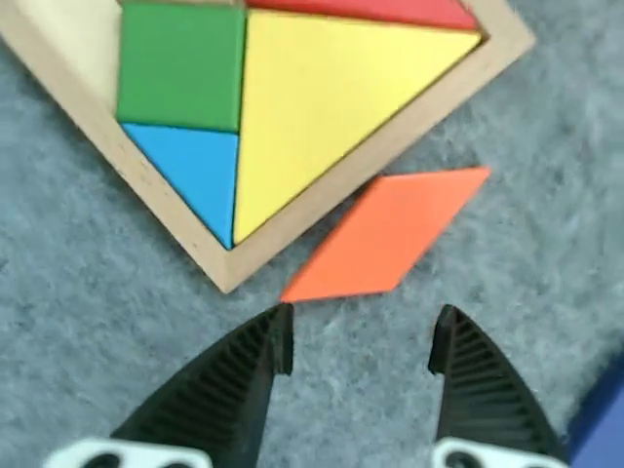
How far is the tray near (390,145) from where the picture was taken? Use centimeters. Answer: approximately 13.0 centimeters
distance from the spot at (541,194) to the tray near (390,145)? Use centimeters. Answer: approximately 5.2 centimeters
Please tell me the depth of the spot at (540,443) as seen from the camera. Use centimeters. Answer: approximately 7.8 centimeters
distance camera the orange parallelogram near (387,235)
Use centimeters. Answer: approximately 13.1 centimeters
